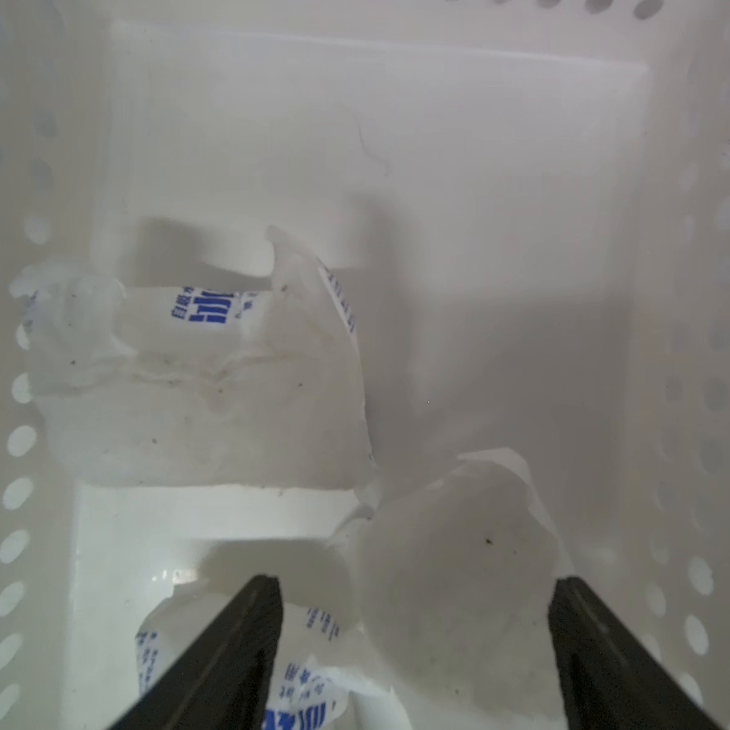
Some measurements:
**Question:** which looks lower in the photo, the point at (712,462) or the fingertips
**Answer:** the fingertips

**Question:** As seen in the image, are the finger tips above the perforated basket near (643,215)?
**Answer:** no

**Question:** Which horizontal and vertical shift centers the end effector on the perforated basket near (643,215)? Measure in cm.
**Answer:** 7.8 to the right, 6.8 up

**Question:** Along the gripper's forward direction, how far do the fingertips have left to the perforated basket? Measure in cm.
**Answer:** 8.3

